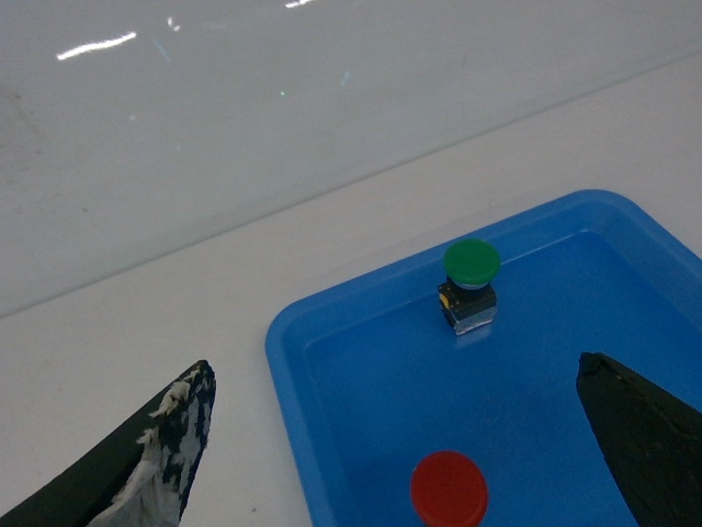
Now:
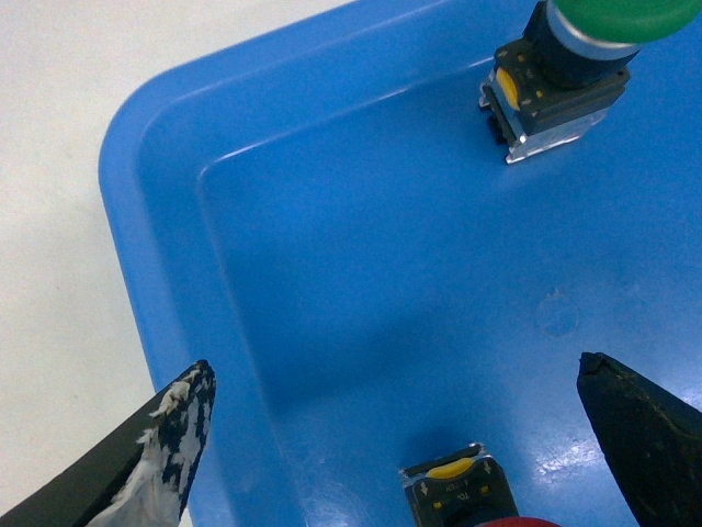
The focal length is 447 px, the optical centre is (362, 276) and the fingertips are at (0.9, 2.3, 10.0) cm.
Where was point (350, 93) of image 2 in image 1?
[377, 307]
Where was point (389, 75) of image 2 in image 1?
[395, 298]
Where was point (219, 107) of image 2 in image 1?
[317, 315]
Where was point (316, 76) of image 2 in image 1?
[361, 300]
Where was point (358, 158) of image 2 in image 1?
[383, 337]
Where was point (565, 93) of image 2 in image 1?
[468, 302]
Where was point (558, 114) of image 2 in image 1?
[469, 310]
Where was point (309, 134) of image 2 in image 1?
[358, 326]
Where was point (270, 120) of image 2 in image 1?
[339, 320]
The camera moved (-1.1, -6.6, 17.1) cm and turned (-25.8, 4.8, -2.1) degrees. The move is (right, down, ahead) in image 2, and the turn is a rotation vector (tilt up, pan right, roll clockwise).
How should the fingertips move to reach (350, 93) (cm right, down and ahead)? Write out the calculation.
Same point in image 1: (377, 307)
Lens distortion: small
With the camera's turn undone = (377, 307) rotated by (25.8, -4.8, 2.1) degrees = (341, 97)
Parallax in x = 341 - 350 = -9 px, too small to triangulate
Estimated depth ≈ 17.8 cm
Right of the camera = (x - centre x) * depth / focal length = (350 - 362) * 17.8 / 447 = -0.5 cm
Down from the camera = (y - centre y) * depth / focal length = (93 - 276) * 17.8 / 447 = -7.3 cm
From the fingertips = (right, down, depth) - fingertips = (-0.5, -7.3, 17.8) - (0.9, 2.3, 10.0) = (-1.4, -9.6, 7.8) cm
Would closing now pinch that exact spot? no
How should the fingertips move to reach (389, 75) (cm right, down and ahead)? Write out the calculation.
Same point in image 1: (395, 298)
Lens distortion: small
With the camera's turn undone = (395, 298) rotated by (25.8, -4.8, 2.1) degrees = (361, 87)
Parallax in x = 361 - 389 = -28 px
Pixels from centre = 361 - 362 = -1 px
Depth = (focal length * move right - pixels from centre * move ahead) / parallax = (447 * (-1.1) - (-1) * 17.1) / (-28) = (-491.7 - (-17.1)) / (-28) = -474.6 / (-28) = 16.9 cm
Right of the camera = (x - centre x) * depth / focal length = (389 - 362) * 16.9 / 447 = 1.0 cm
Down from the camera = (y - centre y) * depth / focal length = (75 - 276) * 16.9 / 447 = -7.6 cm
From the fingertips = (right, down, depth) - fingertips = (1.0, -7.6, 16.9) - (0.9, 2.3, 10.0) = (0.1, -9.9, 6.9) cm
Would closing now pinch that exact spot? no
